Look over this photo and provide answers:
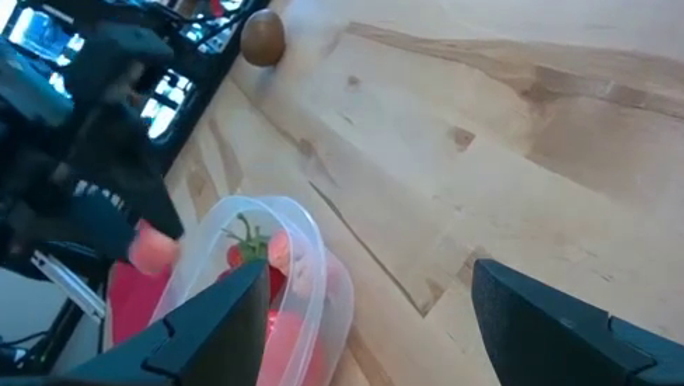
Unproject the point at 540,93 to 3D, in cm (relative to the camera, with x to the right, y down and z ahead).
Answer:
(9.7, -4.8, 22.3)

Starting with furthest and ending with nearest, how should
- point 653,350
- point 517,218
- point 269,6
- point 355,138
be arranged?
1. point 269,6
2. point 355,138
3. point 517,218
4. point 653,350

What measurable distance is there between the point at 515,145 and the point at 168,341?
0.640 ft

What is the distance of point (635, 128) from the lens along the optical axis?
0.179m

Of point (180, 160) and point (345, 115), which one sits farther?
point (180, 160)

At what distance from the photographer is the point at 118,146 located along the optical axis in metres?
0.265

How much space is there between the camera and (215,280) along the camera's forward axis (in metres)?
0.341

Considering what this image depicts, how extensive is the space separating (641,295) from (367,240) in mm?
148

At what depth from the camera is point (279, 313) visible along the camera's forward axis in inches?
8.59

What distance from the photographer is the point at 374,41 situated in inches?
14.70

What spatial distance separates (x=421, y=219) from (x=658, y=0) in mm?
143

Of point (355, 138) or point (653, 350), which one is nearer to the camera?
point (653, 350)

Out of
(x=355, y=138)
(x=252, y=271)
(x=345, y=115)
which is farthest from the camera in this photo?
(x=345, y=115)

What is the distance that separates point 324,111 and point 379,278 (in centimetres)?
18.3

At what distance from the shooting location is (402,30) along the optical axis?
34.6 cm

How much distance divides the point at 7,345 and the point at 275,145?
673 millimetres

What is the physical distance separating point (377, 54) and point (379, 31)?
0.027 m

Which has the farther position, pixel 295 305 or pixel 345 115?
pixel 345 115

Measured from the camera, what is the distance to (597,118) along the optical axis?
0.634 feet

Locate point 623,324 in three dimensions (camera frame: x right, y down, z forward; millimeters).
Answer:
(46, 21, 74)

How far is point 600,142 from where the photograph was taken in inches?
7.40

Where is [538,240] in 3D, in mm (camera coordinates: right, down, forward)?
(82, 20, 190)

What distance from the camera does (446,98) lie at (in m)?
0.275
